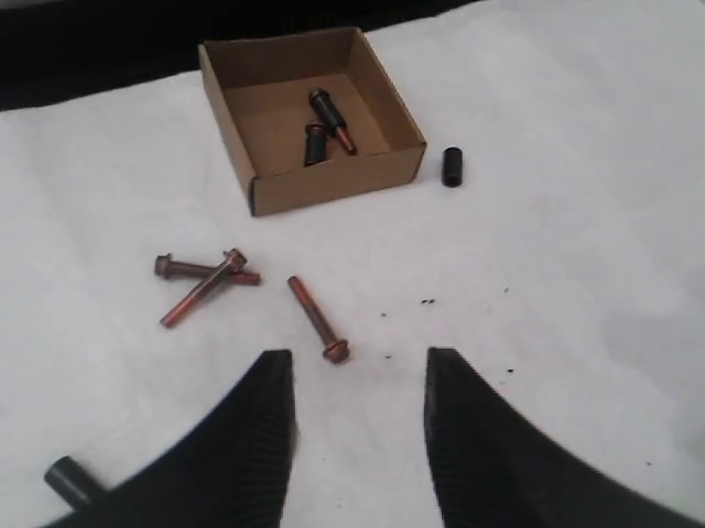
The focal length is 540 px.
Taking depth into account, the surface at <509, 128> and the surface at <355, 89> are 0.16 m apart.
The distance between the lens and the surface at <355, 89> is 0.53 m.
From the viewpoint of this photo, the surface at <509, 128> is 0.54 m away.
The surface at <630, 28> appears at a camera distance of 0.67 m.
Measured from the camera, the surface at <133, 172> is 0.44 m away.
